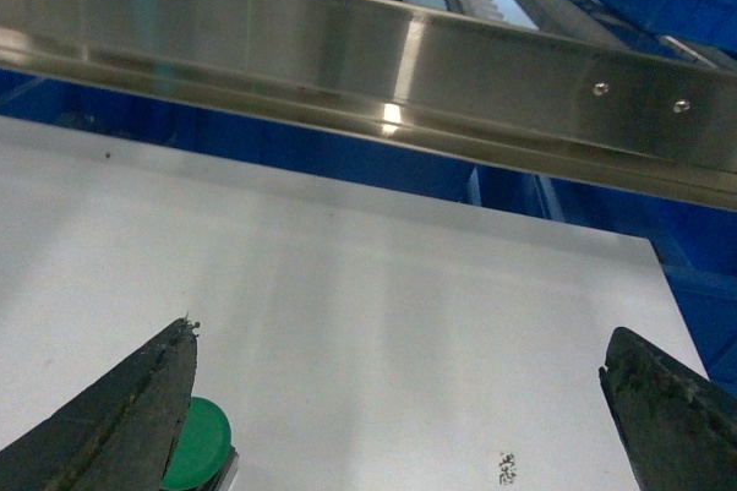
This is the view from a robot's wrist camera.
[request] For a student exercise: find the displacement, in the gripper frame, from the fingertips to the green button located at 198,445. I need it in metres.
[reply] Roughly 0.074 m left, 0.109 m down and 0.052 m forward.
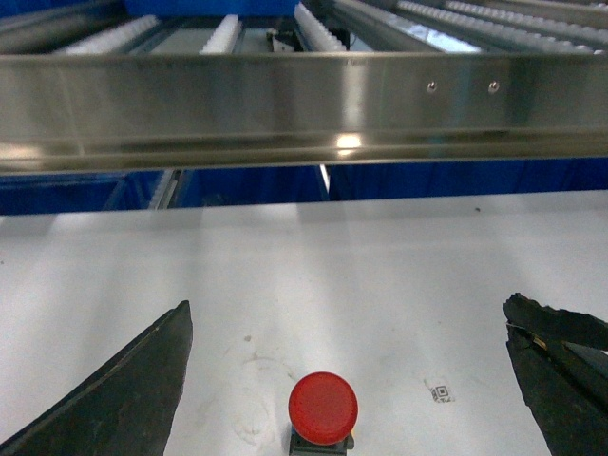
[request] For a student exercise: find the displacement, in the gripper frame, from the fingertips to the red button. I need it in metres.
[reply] Roughly 0.002 m left, 0.112 m down and 0.054 m forward.
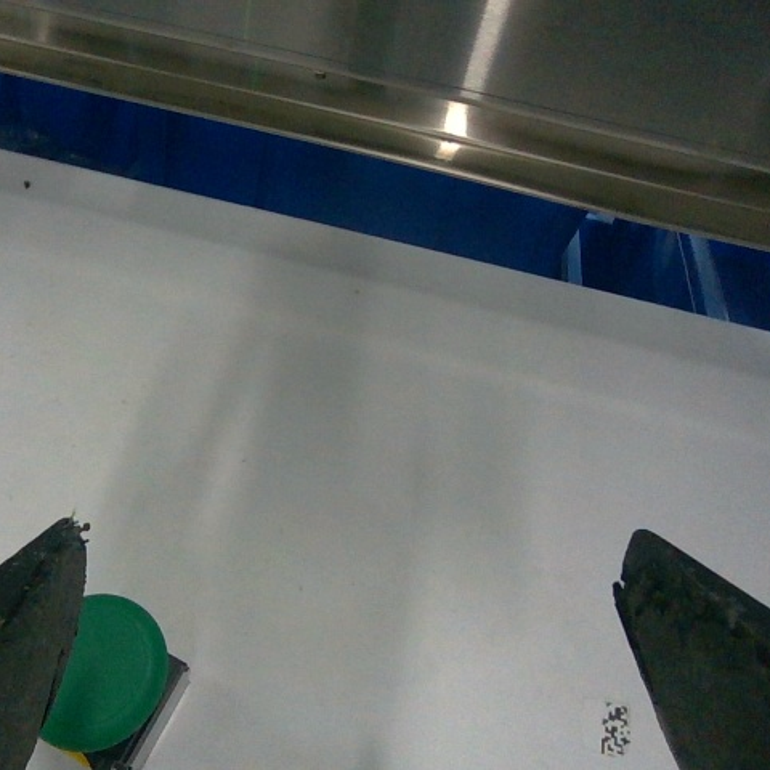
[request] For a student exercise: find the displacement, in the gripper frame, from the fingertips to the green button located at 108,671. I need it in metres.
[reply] Roughly 0.056 m left, 0.071 m down and 0.028 m forward.
